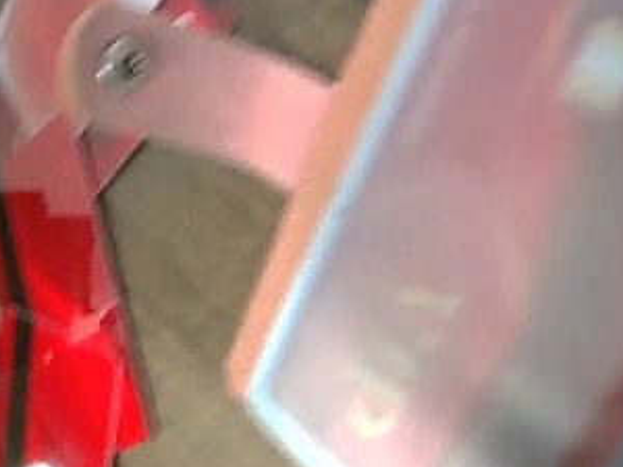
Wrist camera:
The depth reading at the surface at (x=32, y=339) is 21cm.
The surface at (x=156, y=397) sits 18cm from the camera.
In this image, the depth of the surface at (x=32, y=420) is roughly 21cm.
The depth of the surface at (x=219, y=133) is 15cm.
